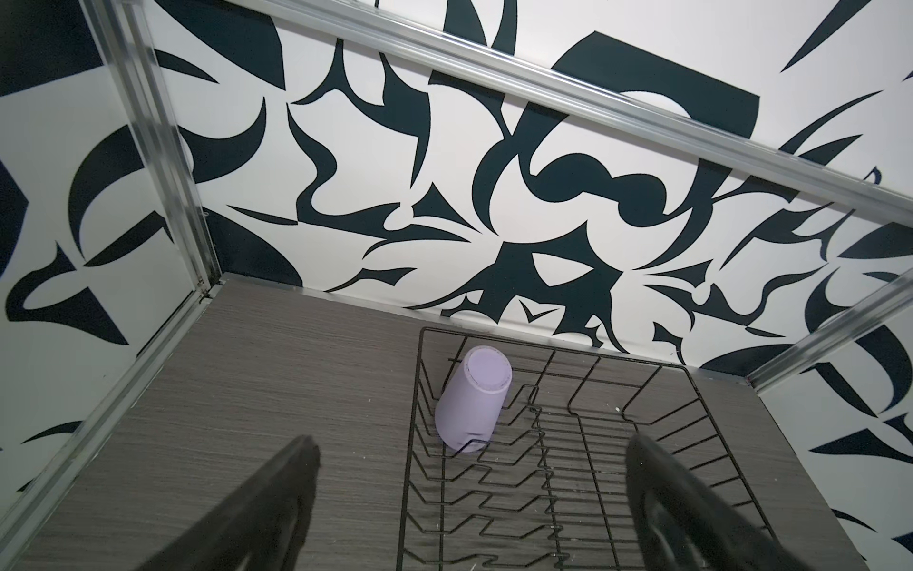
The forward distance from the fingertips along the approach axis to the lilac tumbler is 21 centimetres.
